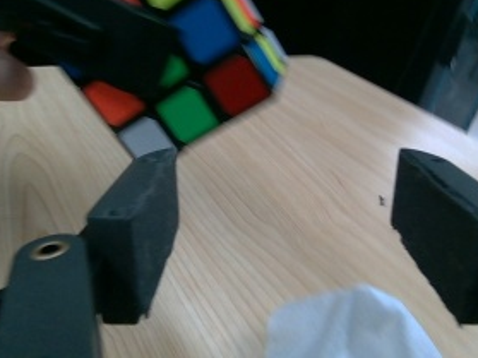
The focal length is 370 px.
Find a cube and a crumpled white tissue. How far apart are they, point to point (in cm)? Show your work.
Cube: at (189, 41), depth ≈ 11.7 cm
Crumpled white tissue: at (352, 324), depth ≈ 19.7 cm
Offset across the image ≈ 14.6 cm
Depth offset = 19.7 - 11.7 = 8.0 cm
Distance = √(offset across the image² + depth offset²) = √(14.6² + 8.0²) = 16.6 cm
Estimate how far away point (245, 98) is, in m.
0.12
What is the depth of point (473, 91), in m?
1.69
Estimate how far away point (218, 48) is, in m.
0.12
